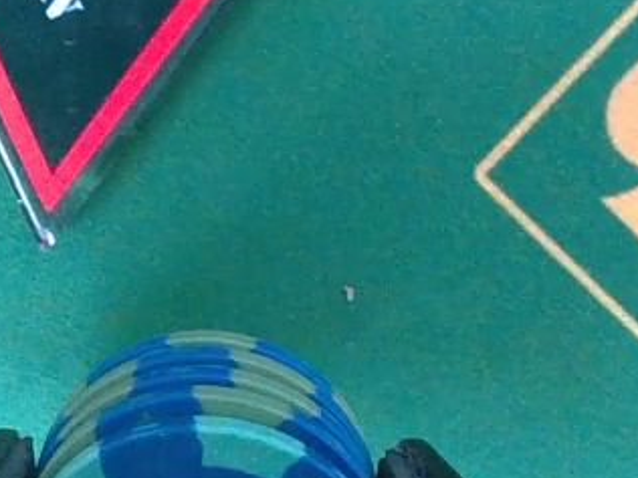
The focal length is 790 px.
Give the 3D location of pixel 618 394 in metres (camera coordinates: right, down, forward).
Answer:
(0.044, 0.023, 0.125)

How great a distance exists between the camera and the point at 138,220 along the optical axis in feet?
0.355

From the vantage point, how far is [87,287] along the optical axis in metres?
0.109

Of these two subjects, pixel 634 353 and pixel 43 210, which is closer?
pixel 43 210

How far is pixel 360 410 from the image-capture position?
119mm

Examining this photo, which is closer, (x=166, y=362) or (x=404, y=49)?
(x=166, y=362)

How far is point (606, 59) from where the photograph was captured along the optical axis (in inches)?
4.49

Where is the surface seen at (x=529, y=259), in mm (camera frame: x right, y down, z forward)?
(30, 3, 118)

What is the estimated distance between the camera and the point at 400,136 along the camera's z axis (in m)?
0.112

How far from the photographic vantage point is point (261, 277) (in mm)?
113

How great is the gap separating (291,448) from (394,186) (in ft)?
0.152

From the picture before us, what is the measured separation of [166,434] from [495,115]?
6.5 centimetres

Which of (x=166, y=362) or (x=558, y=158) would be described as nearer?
(x=166, y=362)

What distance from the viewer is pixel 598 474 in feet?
0.418

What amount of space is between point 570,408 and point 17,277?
0.273ft

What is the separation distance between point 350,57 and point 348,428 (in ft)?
0.160

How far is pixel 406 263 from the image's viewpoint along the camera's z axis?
0.116 m

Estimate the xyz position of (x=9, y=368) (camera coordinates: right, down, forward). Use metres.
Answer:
(-0.044, 0.019, 0.110)

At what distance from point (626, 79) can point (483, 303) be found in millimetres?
37

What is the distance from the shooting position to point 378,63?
109 mm

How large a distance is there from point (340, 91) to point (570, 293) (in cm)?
4.5
